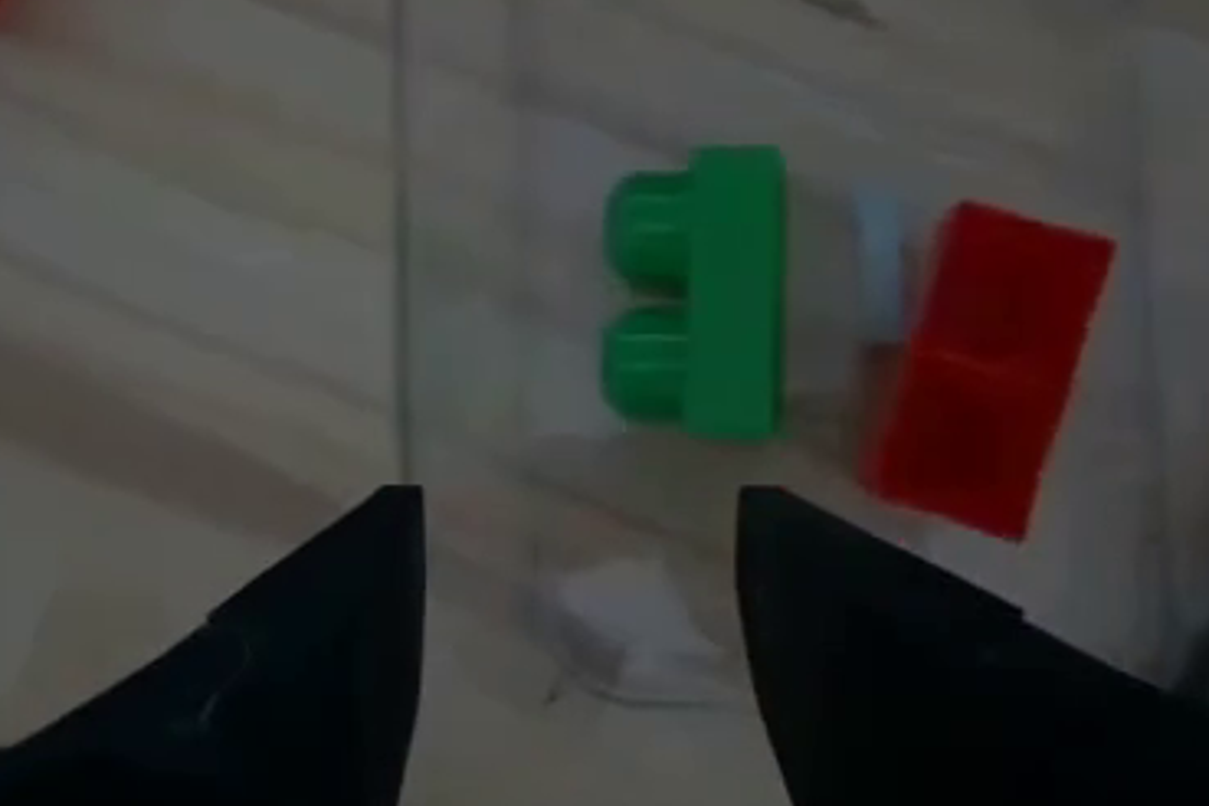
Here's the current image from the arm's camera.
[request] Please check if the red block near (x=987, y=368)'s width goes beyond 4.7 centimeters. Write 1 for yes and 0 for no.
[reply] 0
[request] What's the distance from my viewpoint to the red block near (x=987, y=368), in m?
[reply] 0.218 meters
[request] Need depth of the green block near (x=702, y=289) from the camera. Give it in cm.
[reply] 23.8 centimeters
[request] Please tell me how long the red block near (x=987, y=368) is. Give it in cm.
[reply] 6.4 centimeters
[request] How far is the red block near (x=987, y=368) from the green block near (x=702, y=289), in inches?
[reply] 2.4 inches
